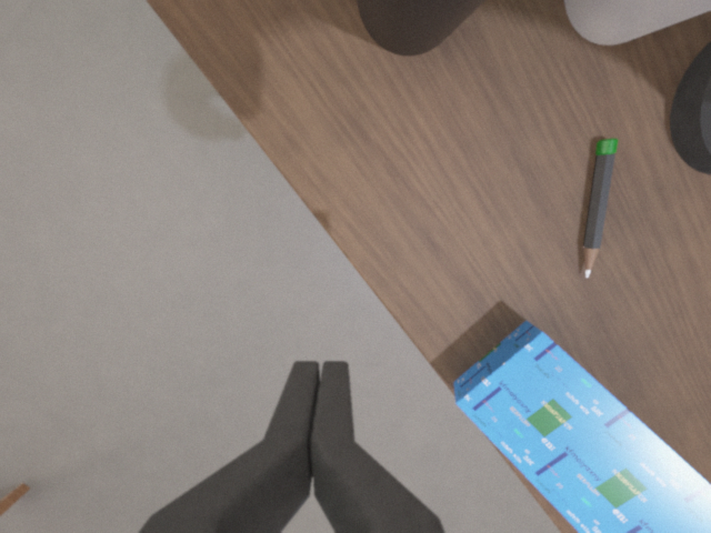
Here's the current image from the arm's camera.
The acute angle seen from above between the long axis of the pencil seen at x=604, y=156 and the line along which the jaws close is 85 deg.
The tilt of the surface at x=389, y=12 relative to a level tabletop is 82 deg.
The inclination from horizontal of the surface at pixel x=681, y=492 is 22 deg.
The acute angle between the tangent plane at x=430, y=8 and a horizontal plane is 82 deg.
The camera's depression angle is 74 deg.
